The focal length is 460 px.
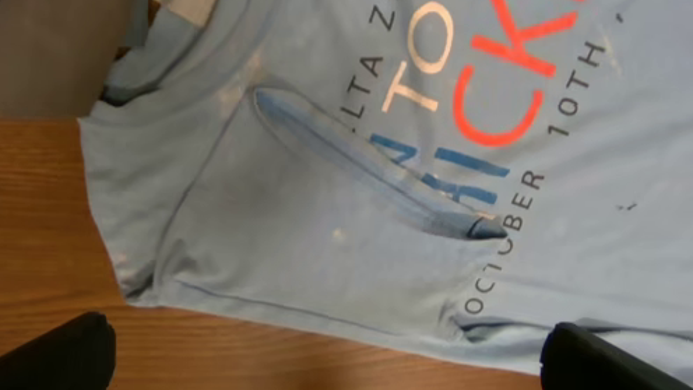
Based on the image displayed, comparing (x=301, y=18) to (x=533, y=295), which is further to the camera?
(x=533, y=295)

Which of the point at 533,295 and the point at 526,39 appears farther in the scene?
the point at 533,295

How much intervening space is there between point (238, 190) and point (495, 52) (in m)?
0.184

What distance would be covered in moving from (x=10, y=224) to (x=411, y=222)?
0.271 meters

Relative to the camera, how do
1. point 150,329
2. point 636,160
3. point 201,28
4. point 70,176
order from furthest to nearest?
point 150,329 → point 636,160 → point 70,176 → point 201,28

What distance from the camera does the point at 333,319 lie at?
34.0 centimetres

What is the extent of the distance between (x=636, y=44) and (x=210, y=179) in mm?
281

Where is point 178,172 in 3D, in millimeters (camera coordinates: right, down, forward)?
(-109, -15, 291)

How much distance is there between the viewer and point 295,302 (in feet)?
1.090

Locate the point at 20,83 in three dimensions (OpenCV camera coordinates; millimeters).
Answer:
(-156, -53, 208)

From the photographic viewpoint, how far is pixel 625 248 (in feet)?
1.111

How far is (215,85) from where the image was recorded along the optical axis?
271mm

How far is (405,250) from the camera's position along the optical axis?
0.326 meters

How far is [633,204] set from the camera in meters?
0.325

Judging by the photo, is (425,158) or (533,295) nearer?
(425,158)

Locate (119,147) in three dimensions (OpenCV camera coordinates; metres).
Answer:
(-0.144, -0.030, 0.281)

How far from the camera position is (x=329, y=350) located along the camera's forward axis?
1.164 feet

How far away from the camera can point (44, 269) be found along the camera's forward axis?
31.0cm

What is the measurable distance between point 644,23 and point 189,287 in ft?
1.114

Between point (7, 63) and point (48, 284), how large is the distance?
0.177 meters

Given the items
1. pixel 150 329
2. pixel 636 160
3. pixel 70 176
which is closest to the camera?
pixel 70 176

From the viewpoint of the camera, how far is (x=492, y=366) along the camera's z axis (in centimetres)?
36.3
